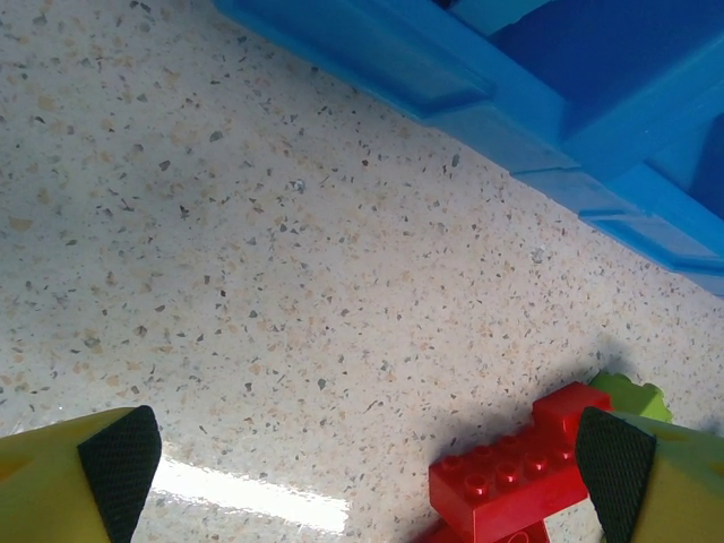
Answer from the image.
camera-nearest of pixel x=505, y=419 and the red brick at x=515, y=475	the red brick at x=515, y=475
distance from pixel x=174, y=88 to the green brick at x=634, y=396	0.24 metres
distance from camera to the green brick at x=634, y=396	0.21 metres
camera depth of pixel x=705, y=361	0.28 metres
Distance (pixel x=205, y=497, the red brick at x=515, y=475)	0.12 metres
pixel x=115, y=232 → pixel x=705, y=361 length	0.33 metres
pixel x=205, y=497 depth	0.16 metres
